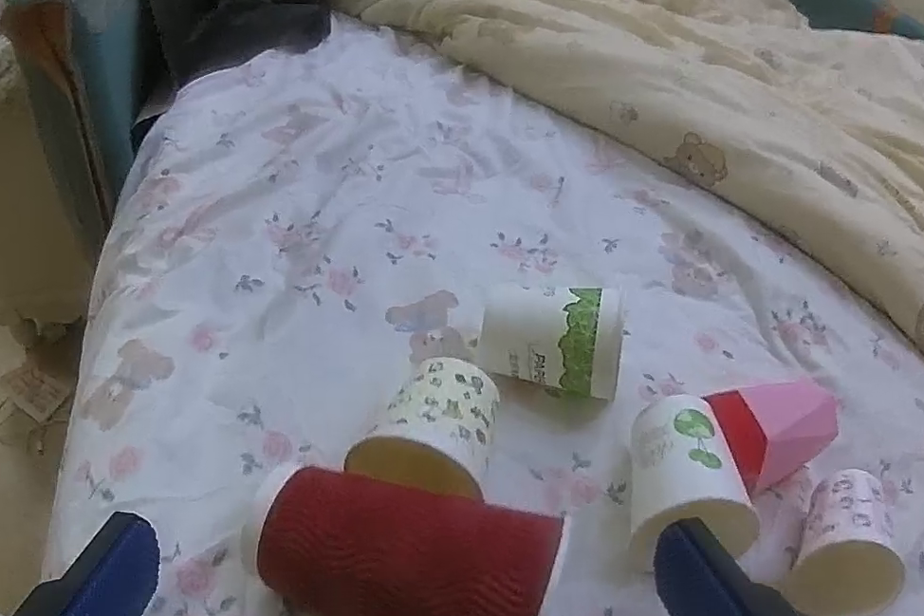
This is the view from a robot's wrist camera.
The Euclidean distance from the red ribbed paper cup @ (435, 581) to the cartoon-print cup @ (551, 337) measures 0.166 m.
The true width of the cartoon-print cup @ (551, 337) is 0.057 m.
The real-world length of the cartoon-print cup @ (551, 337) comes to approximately 0.083 m.
